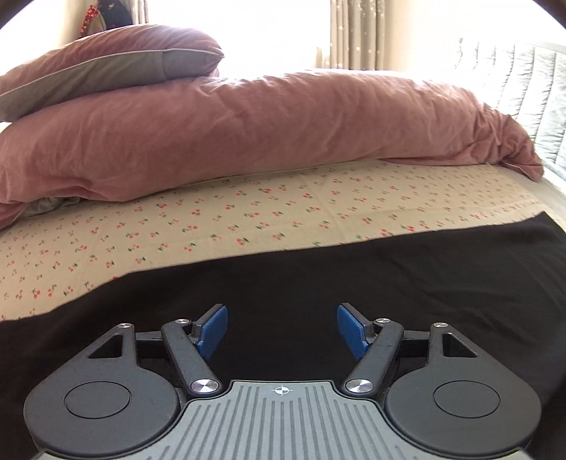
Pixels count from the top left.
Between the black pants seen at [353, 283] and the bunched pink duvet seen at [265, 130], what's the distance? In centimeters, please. 25.9 cm
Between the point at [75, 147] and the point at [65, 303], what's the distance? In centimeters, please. 25.3 cm
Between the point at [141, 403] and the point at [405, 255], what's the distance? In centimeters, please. 27.0 cm
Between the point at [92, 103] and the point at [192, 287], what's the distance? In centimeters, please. 37.0 cm
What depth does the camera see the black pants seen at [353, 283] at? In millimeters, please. 231 mm
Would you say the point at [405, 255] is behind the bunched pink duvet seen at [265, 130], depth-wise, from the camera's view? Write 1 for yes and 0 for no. 0
